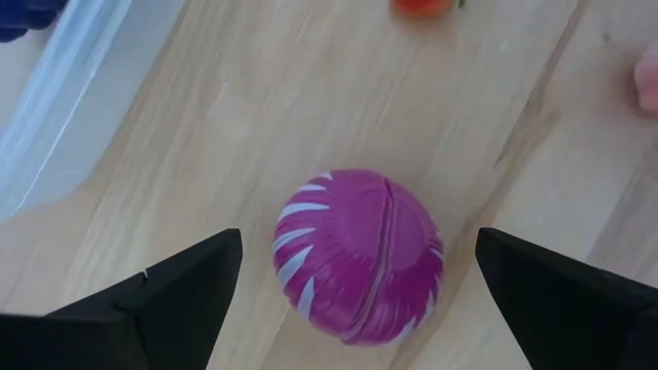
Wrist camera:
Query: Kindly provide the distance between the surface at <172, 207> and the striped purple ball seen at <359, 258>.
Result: 89 mm
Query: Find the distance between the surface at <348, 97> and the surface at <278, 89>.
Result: Just about 29 mm.
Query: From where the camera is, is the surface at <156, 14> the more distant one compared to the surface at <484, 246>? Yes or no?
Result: Yes.
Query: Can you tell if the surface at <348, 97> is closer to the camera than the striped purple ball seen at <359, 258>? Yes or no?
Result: No.
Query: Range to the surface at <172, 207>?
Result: The surface at <172, 207> sits about 140 mm away.
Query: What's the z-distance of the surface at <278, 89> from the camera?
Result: 136 mm, roughly.
